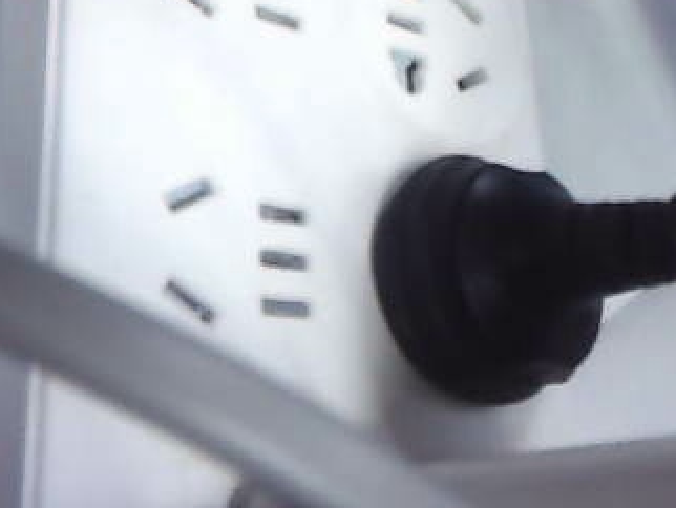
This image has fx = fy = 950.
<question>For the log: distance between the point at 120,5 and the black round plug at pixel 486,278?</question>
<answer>62 millimeters</answer>
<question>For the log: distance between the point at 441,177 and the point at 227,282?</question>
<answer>39 millimeters</answer>
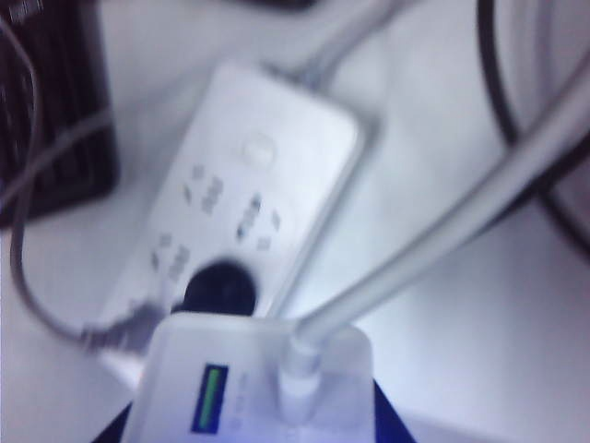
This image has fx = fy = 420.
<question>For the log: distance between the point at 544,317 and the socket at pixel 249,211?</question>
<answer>158 millimeters</answer>
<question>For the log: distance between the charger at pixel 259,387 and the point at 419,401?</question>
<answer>170 millimeters</answer>
